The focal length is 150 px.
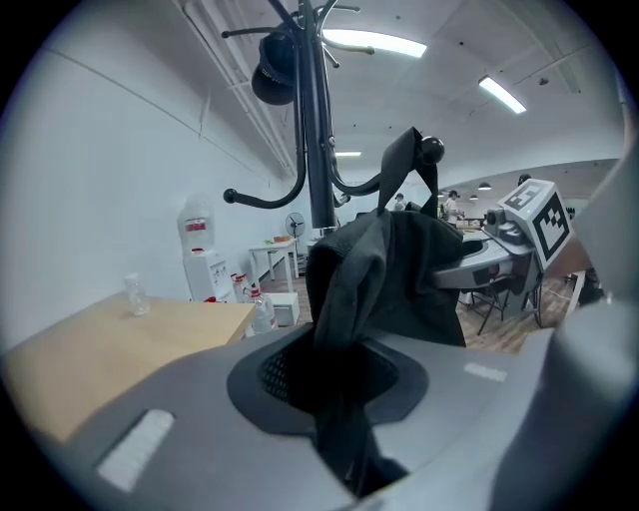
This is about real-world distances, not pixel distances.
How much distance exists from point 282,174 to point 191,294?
474.1cm

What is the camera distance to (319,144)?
165 mm

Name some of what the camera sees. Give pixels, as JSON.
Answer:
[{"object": "knobbed hook", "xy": [428, 151]}]

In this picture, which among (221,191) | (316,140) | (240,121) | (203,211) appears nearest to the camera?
(316,140)

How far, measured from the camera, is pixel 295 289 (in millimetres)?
2291

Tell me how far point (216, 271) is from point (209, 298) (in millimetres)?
253

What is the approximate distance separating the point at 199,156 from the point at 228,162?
1.989ft

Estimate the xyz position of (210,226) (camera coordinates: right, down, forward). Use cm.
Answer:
(-97.9, -22.4, 114.1)

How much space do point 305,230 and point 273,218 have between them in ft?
4.674

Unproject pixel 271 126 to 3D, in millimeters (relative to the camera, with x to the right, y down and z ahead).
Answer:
(-817, -2043, 1962)

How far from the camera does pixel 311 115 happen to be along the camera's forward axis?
0.517ft

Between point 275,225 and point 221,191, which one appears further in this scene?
point 275,225

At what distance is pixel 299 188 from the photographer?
0.191 m

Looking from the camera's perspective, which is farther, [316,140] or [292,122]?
[292,122]

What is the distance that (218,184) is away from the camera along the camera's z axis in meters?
1.558

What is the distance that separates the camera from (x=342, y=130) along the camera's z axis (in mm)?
3419

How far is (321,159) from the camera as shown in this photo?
0.170m

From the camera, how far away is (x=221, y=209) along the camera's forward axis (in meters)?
1.653
